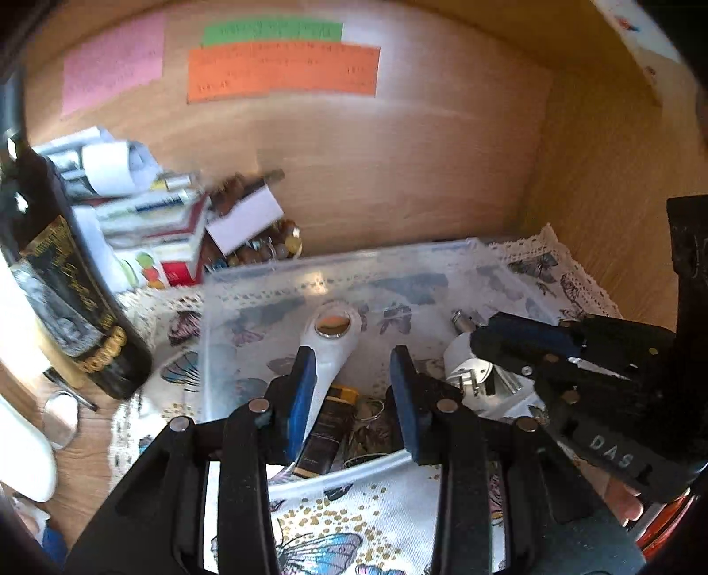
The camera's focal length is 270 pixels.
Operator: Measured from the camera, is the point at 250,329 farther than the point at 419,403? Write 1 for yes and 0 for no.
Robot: 1
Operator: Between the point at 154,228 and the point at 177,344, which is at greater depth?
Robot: point at 177,344
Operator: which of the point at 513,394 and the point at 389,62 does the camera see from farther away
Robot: point at 389,62
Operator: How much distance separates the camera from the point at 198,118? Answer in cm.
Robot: 21.0
